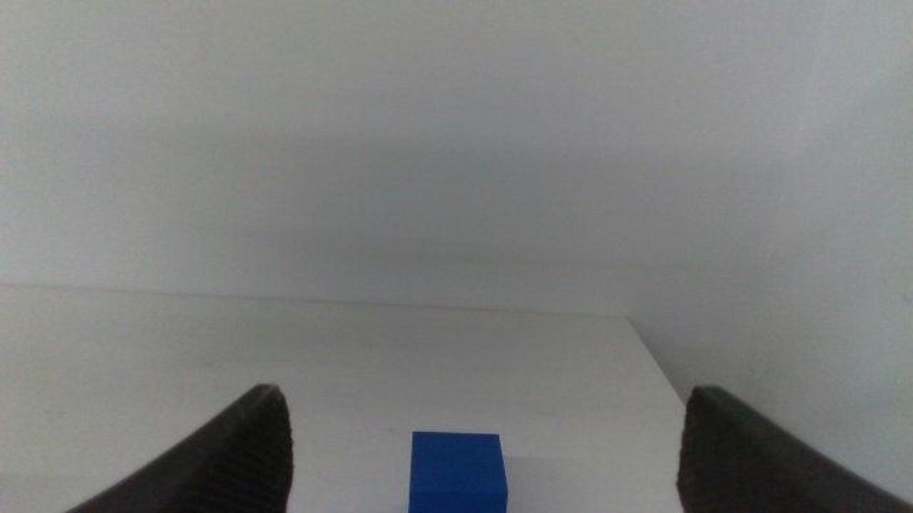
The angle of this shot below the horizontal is 18 deg.
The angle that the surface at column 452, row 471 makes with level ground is 2 deg.
